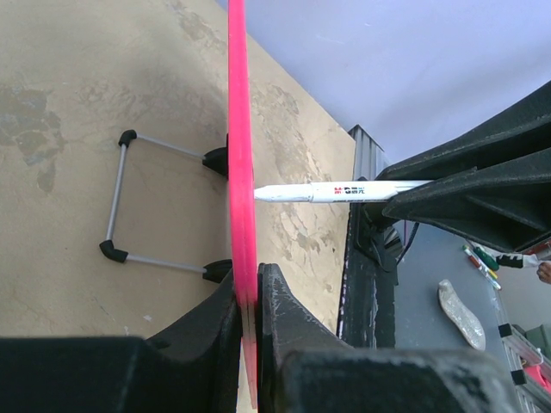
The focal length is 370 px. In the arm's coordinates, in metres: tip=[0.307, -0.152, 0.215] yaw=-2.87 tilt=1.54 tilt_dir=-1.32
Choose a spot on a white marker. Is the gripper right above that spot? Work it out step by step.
White marker: pixel (356, 191)
Going straight down, the gripper lands at: (92, 384)
Offset right in the picture ≈ 0.035 m
Offset up in the picture ≈ 0.043 m
Picture right, in the arm's axes = (cos(yaw), sin(yaw)) = (cos(-2.87), sin(-2.87)) = (-0.963, -0.268)
Picture up, in the arm's axes = (-sin(yaw), cos(yaw)) = (0.268, -0.963)
Move = offset right × picture right + offset up × picture up = 0.035 × (-0.963, -0.268) + 0.043 × (0.268, -0.963) = (-0.022, -0.051) m
New position = tip + move = (0.307, -0.152) + (-0.022, -0.051) = (0.285, -0.203) m
Distance to move = √((-0.022)² + (-0.051)²) = 0.056 m
Lined up (within 0.02 m)? 0.056 ≥ 0.02, so no
